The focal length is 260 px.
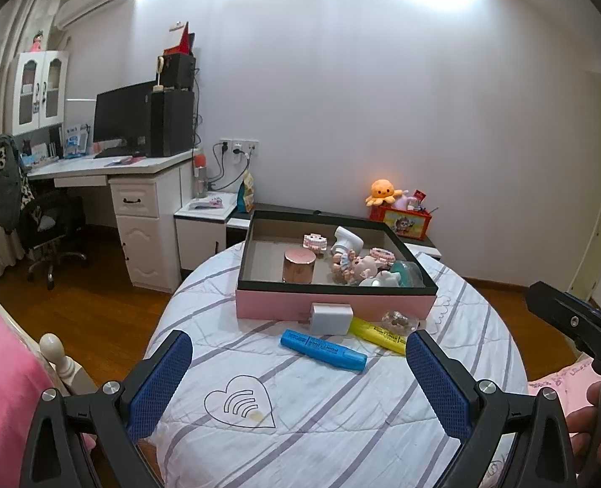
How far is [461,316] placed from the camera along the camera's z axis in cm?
36.0

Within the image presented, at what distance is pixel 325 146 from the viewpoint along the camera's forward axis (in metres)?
1.427

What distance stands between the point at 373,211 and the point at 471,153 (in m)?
0.799

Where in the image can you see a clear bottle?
(399, 320)

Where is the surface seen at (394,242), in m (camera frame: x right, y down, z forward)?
(0.182, -0.005, 0.478)

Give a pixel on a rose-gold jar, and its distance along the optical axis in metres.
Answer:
(298, 266), 0.352 metres

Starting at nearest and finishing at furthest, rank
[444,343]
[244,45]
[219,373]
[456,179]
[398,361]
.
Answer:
[219,373] → [398,361] → [444,343] → [244,45] → [456,179]

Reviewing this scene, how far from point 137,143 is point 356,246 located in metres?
1.564

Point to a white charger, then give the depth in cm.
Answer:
(330, 318), 29.8 cm

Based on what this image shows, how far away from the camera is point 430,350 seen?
0.280 feet

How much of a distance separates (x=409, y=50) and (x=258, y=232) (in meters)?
1.469

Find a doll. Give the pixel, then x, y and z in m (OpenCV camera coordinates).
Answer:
(351,267), at (0.078, 0.035, 0.392)

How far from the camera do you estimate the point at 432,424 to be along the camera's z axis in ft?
0.636

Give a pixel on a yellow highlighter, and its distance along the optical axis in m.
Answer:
(380, 335), 0.301 m

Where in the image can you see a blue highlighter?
(322, 350)

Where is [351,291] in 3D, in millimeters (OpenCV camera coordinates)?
(63, 58, 313)

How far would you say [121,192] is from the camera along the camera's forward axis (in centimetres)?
102.9

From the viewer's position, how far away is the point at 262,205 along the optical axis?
154.5 centimetres

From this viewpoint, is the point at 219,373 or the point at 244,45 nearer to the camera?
the point at 219,373

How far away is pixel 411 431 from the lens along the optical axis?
190mm

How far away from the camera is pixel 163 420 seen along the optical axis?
0.178 m

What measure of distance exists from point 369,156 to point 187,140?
3.496 ft

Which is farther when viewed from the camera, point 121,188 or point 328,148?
point 328,148
